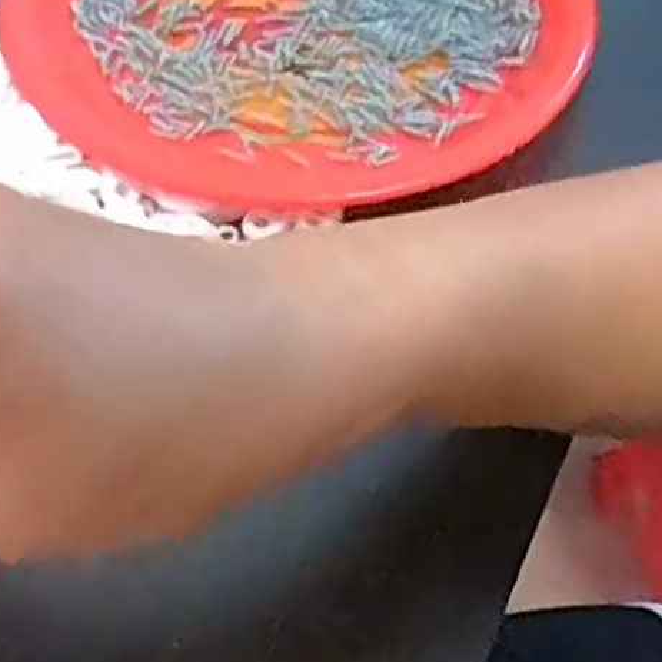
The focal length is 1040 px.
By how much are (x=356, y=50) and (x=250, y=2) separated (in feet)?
0.177

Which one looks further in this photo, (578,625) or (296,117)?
(578,625)

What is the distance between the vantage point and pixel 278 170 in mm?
375

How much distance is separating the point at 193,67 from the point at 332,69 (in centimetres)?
5.5

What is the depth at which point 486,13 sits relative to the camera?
1.394ft

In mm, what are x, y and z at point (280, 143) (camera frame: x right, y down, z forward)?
(-19, -70, 386)

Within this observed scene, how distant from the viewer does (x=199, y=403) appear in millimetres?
179

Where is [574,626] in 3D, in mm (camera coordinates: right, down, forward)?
(110, 133, 481)

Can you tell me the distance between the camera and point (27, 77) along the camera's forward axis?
1.239ft

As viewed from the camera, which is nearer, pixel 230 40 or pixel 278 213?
pixel 278 213

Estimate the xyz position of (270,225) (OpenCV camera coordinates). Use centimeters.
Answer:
(-2.1, -3.7, 35.9)

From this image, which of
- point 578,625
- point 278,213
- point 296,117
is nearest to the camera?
point 278,213

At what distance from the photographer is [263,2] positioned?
0.434m

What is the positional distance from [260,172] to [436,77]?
0.288 feet

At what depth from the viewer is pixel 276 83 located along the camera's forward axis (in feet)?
1.325

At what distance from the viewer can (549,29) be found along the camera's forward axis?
16.28 inches

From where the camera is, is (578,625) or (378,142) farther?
(578,625)

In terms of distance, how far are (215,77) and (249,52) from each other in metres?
0.019

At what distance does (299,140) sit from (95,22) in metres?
0.107

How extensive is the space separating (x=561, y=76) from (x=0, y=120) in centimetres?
21.2

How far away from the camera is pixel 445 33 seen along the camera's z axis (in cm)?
42.0

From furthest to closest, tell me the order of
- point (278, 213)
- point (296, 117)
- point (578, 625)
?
1. point (578, 625)
2. point (296, 117)
3. point (278, 213)

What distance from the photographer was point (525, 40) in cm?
41.4
